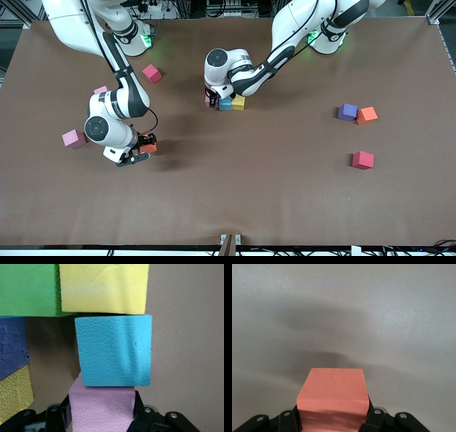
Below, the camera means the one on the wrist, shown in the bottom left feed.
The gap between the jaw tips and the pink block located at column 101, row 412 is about 1.6 inches.
